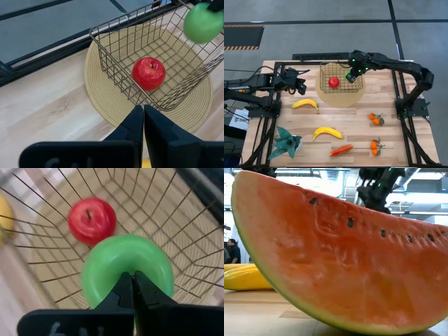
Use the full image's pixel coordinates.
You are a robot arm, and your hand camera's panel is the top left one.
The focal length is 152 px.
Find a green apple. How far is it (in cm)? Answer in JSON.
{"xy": [204, 23], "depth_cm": 29.0}
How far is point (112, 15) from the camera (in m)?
1.85
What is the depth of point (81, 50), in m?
0.42
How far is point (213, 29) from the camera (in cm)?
29.4
